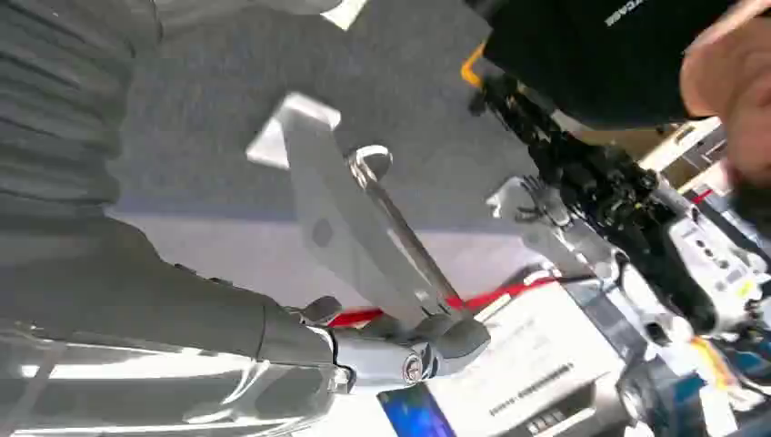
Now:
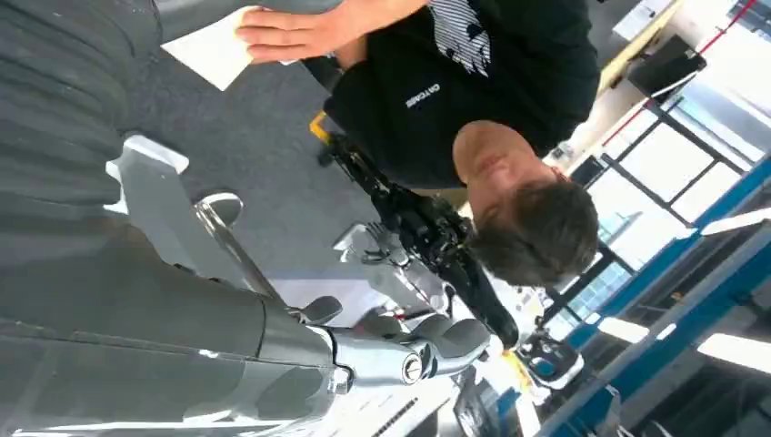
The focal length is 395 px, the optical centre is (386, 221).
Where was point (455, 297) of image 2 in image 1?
[628, 266]
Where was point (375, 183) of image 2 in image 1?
[534, 131]
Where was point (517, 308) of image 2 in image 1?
[719, 286]
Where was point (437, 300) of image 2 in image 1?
[604, 268]
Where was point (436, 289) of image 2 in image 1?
[603, 255]
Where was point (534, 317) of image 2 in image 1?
[744, 300]
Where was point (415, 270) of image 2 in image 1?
[577, 232]
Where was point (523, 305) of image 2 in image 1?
[728, 284]
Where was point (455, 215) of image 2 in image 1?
[634, 167]
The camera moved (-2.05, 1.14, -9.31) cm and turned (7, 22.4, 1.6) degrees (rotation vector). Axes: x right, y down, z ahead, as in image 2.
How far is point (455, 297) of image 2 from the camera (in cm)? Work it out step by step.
Match in image 1: (628, 266)
Lens distortion: small
With the camera's turn undone = (628, 266) rotated by (-7, -22.4, -1.6) degrees = (453, 303)
Parallax in y = 303 - 297 = 6 px, too small to triangulate
Depth: about 162.2 cm
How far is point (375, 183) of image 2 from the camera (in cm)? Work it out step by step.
Match in image 1: (534, 131)
Lens distortion: small
With the camera's turn undone = (534, 131) rotated by (-7, -22.4, -1.6) degrees = (370, 183)
Parallax in x = 370 - 375 = -5 px, too small to triangulate
Depth: about 196.9 cm
